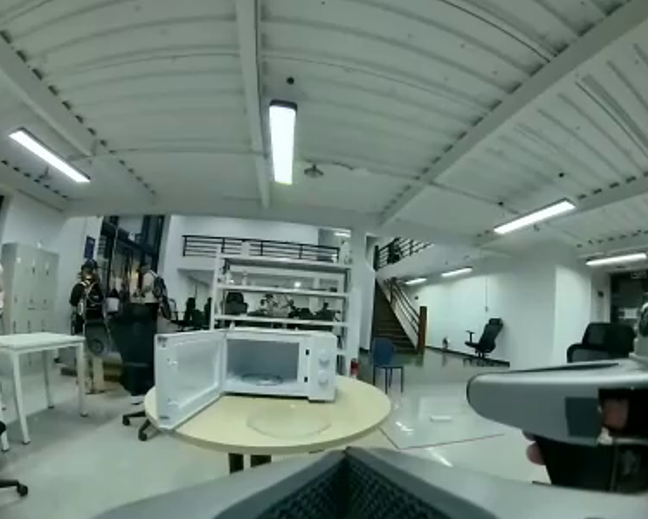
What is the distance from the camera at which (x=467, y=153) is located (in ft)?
7.770

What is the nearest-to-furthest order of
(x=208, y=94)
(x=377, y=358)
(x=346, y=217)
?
1. (x=208, y=94)
2. (x=377, y=358)
3. (x=346, y=217)

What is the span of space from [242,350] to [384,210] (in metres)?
3.675

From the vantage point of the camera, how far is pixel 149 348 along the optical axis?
6.871ft

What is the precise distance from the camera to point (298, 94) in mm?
2158

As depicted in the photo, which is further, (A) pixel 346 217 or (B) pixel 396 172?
(A) pixel 346 217

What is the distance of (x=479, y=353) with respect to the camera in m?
4.769

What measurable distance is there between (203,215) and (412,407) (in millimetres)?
4285

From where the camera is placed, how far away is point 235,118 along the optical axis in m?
2.447

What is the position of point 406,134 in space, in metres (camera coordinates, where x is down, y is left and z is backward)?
(-1.289, -0.804, -2.529)

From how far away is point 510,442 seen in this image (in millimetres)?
1761

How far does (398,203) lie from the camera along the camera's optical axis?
3877mm

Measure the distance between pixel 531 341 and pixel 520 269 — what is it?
4.897 ft

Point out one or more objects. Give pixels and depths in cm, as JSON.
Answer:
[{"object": "microwave", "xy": [268, 365], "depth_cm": 111.8}]

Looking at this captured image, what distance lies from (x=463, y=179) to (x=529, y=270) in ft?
9.559

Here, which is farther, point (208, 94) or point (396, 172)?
point (396, 172)

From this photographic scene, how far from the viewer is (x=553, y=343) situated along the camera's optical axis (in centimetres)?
357.5

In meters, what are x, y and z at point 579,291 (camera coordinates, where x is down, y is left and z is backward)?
(0.361, -5.138, -3.891)
